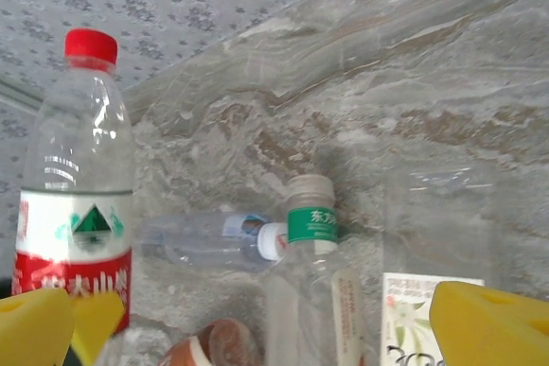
**How far would the fingers have to move in a straight line to touch the bottle at x=74, y=229? Use inches. Number only.**
6.0

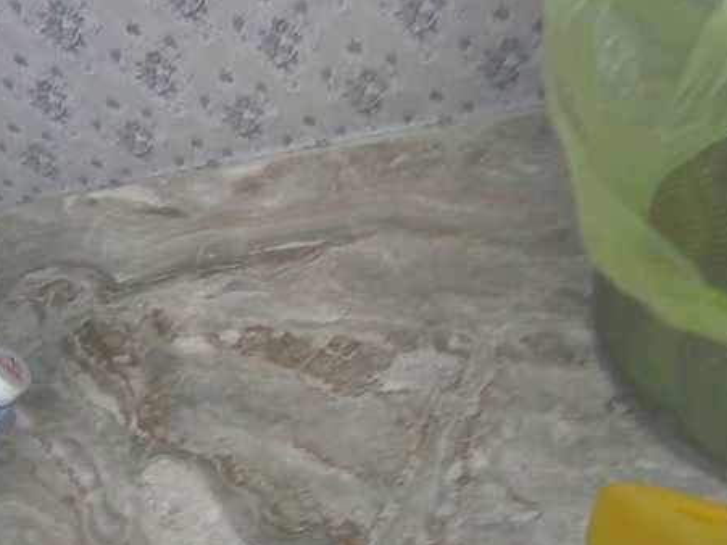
**How far would the fingers have to move in a straight line to touch the lime-green bag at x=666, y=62? Use inches. Number only.**
5.7

